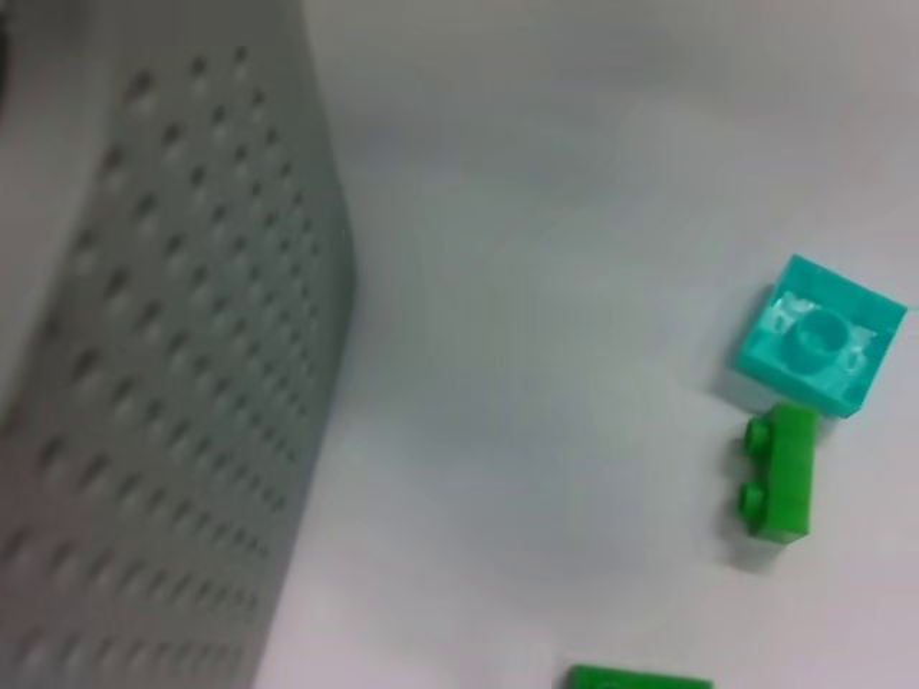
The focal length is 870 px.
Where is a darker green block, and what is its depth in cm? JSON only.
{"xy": [778, 471], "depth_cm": 20.9}
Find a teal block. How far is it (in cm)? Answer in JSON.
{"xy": [819, 335], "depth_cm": 22.6}
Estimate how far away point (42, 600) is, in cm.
10.1
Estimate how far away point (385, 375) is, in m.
0.24
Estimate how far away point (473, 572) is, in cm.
21.8
